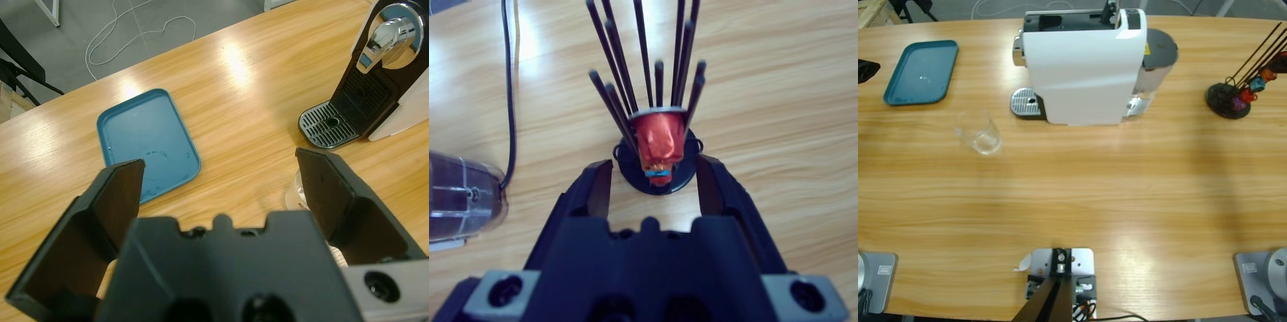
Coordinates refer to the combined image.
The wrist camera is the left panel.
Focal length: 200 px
Q: How broad is the spout near (x=385, y=37)? Use cm. Number only.
A: 3.5
Q: The spout near (x=385, y=37) and the tray near (x=149, y=144): which is further from the camera?
A: tray
